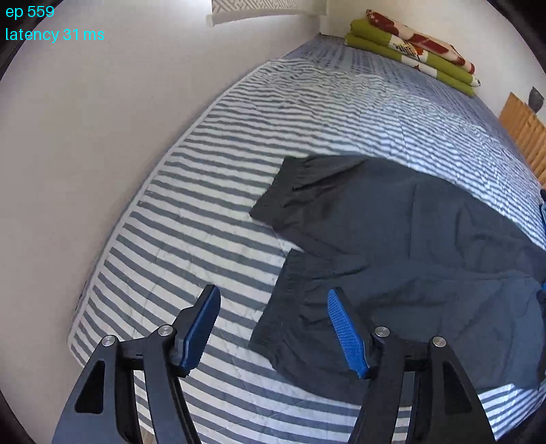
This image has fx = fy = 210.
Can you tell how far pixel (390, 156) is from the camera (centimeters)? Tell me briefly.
In this image, the depth of pixel (390, 156) is roughly 29.9 centimetres.
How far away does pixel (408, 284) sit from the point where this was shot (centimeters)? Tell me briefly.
Along the camera's viewing axis, pixel (408, 284) is 20.0 centimetres out.
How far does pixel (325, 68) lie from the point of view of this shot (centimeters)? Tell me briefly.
Seen from the camera, pixel (325, 68) lies at a depth of 50.3 centimetres.
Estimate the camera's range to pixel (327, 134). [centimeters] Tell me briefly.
Looking through the camera, pixel (327, 134) is about 32.2 centimetres away.
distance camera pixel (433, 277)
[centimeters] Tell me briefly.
The camera is separated from pixel (433, 277) by 19.9 centimetres.
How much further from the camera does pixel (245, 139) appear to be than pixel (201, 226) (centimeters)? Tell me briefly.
Depth-wise, pixel (245, 139) exceeds pixel (201, 226) by 7.5 centimetres.
